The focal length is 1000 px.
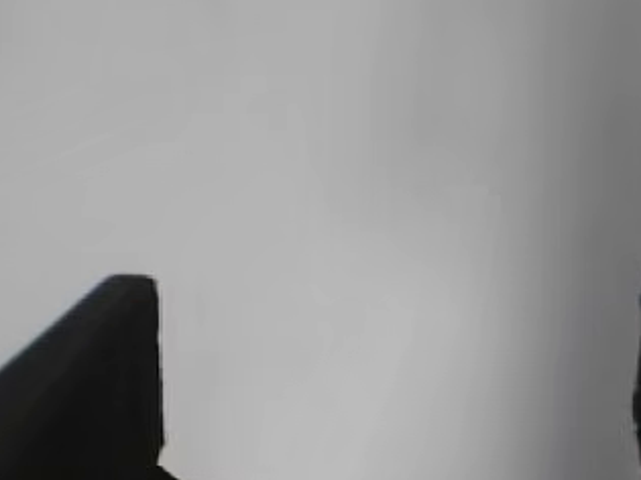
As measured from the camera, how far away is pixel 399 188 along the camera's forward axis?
1.192 feet

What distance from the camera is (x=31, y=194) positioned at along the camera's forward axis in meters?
0.387

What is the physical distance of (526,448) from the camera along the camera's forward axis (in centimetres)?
36.1

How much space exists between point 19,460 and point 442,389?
28.9cm

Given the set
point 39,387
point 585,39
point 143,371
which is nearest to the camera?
point 39,387

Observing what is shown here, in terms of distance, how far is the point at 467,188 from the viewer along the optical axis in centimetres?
35.9

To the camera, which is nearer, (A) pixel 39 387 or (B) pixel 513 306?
(A) pixel 39 387

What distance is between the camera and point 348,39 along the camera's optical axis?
364 mm

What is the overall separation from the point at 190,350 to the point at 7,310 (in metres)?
0.071

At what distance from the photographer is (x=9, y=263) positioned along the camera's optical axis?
15.33 inches

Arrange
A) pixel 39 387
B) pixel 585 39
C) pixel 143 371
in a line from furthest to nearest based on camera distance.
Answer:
pixel 585 39 > pixel 143 371 > pixel 39 387

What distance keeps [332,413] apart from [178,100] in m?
0.129

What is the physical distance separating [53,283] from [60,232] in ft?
0.062

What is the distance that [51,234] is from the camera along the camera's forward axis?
0.386 meters

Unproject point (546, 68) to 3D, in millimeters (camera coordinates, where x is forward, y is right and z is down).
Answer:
(352, 82, -62)

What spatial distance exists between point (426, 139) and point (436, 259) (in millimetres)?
44

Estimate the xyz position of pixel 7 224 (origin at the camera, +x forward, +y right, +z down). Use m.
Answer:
(0.389, -0.116, -0.007)

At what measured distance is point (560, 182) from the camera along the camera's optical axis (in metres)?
0.354

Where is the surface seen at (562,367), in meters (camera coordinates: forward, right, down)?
(0.357, 0.086, 0.045)

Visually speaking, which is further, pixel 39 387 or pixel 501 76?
pixel 501 76

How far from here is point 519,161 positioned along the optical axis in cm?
35.6

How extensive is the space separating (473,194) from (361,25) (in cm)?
7.5

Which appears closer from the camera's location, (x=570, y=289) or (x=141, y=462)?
(x=141, y=462)
